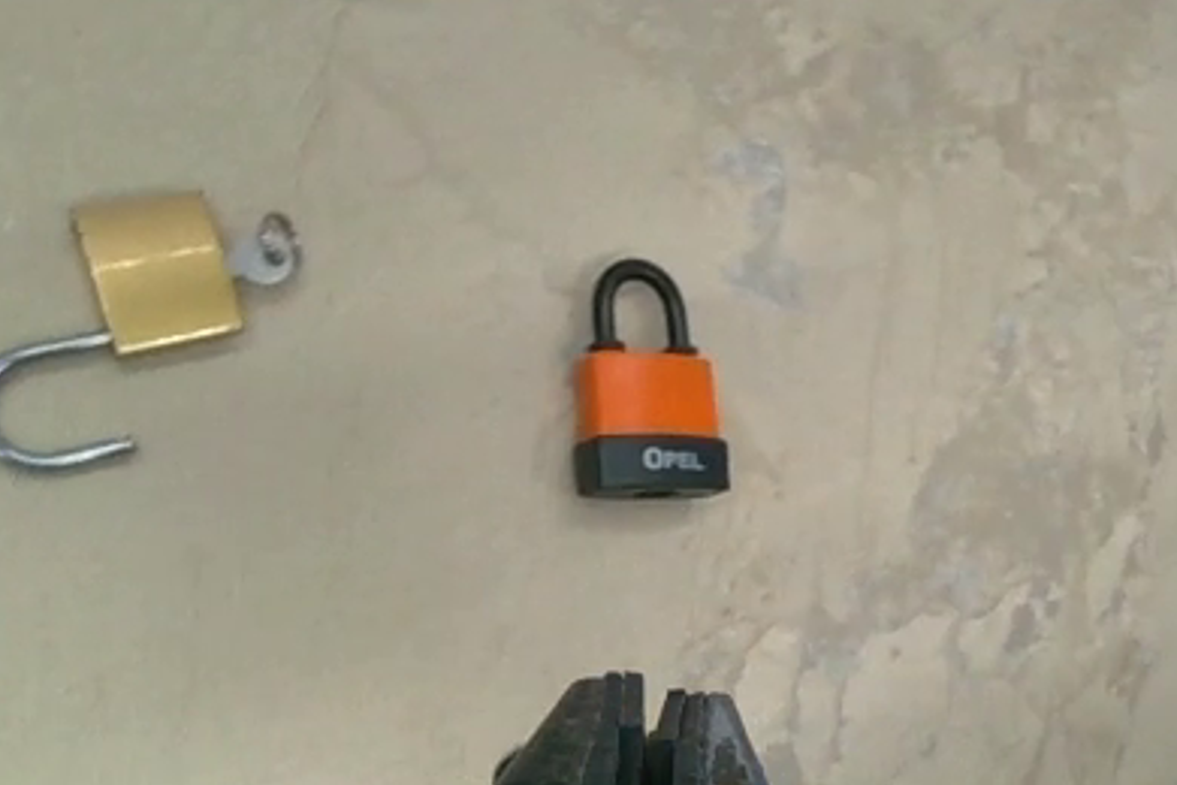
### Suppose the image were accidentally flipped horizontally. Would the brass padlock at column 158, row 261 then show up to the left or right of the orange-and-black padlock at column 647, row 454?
Right

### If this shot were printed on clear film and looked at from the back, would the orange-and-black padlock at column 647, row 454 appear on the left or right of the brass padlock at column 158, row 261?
Left

